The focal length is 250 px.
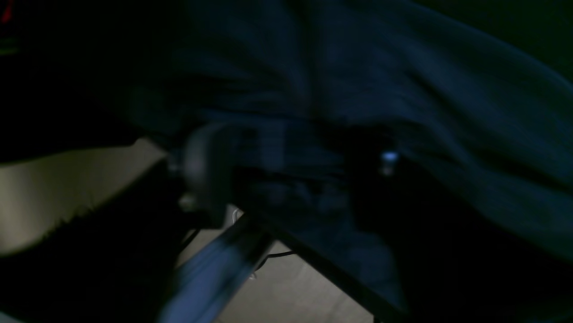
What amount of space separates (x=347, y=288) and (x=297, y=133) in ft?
0.53

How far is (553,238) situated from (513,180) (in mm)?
49

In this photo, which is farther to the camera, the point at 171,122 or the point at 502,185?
the point at 171,122

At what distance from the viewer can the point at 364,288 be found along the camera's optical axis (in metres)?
0.22

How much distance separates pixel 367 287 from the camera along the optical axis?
21.6 cm

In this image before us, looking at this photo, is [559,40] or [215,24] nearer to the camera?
[559,40]

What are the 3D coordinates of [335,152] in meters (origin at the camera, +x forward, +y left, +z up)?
(0.136, -0.027, 0.005)

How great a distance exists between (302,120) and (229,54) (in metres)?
0.11

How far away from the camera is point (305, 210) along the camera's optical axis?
221 mm

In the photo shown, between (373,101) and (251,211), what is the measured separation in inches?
5.78

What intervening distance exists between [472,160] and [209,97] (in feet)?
0.69

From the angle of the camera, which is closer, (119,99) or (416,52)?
(416,52)

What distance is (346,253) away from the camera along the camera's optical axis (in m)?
0.22

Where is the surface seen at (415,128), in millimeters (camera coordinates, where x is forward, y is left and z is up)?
(170, -89, 23)

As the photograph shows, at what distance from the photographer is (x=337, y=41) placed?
6.83 inches

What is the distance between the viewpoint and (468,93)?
156mm

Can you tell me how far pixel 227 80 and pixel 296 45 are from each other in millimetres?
65

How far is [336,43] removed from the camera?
6.84 inches

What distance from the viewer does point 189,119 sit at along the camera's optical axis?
0.23 metres

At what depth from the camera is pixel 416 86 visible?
164 mm

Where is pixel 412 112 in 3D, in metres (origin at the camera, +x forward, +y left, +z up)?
(0.167, -0.086, 0.034)
